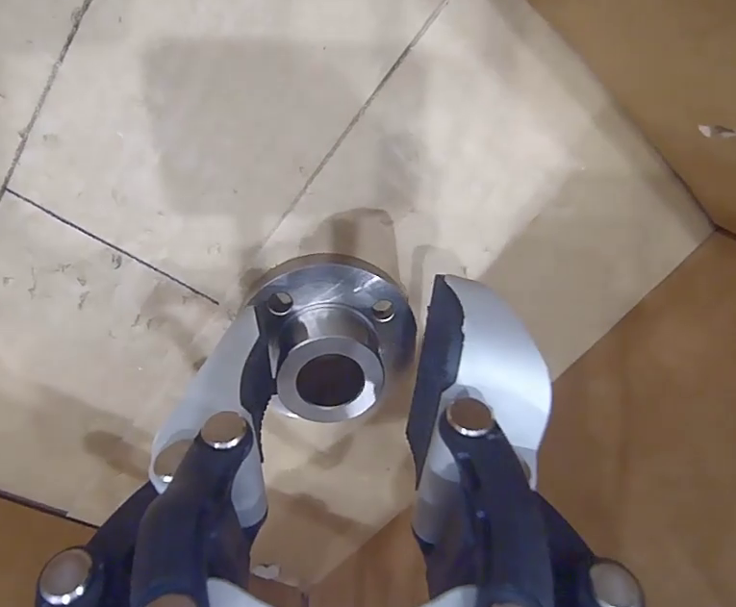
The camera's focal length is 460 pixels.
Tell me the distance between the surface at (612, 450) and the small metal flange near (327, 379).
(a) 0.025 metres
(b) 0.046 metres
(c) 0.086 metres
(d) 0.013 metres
c
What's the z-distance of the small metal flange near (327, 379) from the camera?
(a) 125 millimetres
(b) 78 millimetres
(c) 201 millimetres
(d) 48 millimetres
a
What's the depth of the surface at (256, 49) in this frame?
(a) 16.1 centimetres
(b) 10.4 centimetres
b
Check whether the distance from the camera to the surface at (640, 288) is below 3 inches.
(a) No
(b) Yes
a
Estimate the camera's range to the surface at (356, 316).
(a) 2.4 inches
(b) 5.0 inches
b
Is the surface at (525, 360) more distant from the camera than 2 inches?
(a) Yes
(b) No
a
